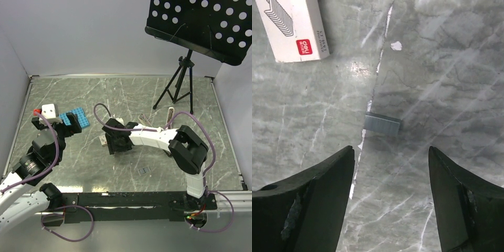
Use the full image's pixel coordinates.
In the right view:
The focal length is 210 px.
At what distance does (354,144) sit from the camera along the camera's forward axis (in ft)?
0.573

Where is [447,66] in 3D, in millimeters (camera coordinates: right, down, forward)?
(45, -38, 130)

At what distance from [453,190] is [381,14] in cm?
10.6

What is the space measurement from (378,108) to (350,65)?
36 millimetres

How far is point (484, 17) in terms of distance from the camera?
0.112m

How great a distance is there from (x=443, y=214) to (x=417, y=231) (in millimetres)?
141

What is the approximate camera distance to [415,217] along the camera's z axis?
0.674 feet

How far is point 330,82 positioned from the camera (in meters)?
0.152

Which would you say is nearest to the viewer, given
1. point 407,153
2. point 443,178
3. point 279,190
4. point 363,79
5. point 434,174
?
point 279,190

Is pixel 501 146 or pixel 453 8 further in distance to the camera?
pixel 501 146

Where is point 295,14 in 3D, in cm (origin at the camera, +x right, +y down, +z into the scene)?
(-4.5, -6.2, 11.8)

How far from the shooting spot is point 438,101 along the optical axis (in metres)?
0.142

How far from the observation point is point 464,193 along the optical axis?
0.219ft

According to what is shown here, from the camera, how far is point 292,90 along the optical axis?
0.162m

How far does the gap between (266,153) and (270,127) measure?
3.0 cm

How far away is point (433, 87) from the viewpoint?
0.454 feet

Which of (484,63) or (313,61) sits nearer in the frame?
(484,63)
